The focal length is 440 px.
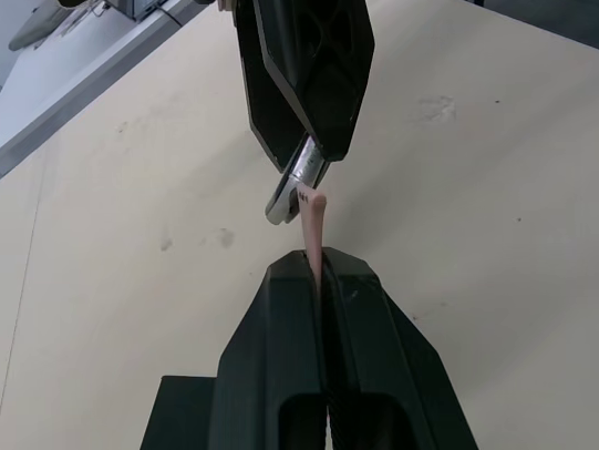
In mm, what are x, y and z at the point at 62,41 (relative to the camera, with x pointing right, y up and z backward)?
(-648, 501, -1150)

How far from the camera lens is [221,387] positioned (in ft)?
0.204

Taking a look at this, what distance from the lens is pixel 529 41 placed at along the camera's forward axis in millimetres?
233

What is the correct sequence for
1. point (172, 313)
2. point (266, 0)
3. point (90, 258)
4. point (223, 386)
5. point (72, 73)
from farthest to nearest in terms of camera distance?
point (72, 73)
point (90, 258)
point (172, 313)
point (266, 0)
point (223, 386)

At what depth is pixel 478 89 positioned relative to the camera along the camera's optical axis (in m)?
0.230

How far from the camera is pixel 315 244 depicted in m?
0.088

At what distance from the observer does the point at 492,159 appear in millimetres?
201

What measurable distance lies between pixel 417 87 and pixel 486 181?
86mm

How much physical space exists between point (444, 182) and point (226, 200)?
0.461ft

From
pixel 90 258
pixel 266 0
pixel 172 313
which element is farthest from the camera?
pixel 90 258

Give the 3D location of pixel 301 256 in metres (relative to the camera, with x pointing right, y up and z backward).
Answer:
(0.000, -0.006, -0.089)

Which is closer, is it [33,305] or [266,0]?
[266,0]

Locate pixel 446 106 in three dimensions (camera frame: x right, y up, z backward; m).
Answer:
(0.078, 0.063, -0.235)

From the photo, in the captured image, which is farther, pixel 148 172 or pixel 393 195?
pixel 148 172

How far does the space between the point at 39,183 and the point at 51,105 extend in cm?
41.1

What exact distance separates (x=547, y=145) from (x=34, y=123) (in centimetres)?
92.3

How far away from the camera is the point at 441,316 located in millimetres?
170

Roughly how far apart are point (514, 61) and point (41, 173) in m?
0.523

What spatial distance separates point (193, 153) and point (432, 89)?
190 millimetres

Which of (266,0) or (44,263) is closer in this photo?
(266,0)

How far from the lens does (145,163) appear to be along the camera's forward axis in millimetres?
384

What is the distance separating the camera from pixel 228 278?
0.243m

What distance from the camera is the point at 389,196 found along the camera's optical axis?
0.218 metres
